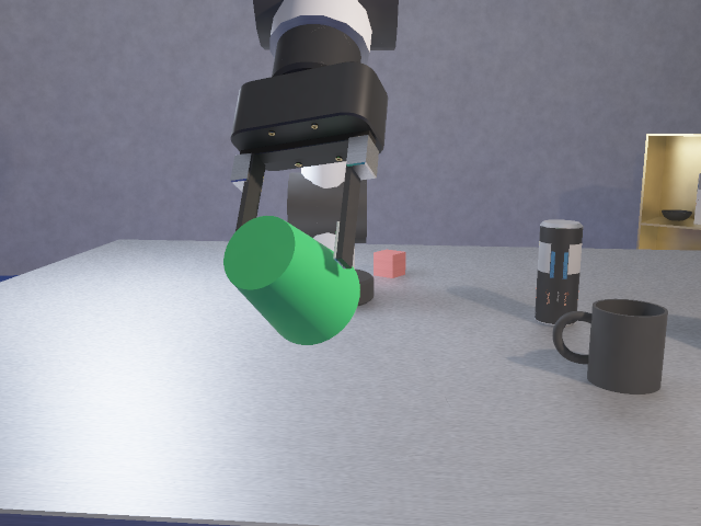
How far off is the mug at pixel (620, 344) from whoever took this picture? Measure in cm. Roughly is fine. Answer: about 63cm
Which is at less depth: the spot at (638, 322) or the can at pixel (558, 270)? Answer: the spot at (638, 322)
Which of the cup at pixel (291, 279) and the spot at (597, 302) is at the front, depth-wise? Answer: the cup at pixel (291, 279)
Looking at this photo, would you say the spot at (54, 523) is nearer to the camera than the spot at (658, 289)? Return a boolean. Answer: true
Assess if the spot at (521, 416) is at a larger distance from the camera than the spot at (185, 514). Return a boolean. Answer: true
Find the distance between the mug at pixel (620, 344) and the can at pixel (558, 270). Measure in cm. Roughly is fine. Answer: about 22cm
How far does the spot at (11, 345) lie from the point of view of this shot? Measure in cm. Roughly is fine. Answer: about 78cm
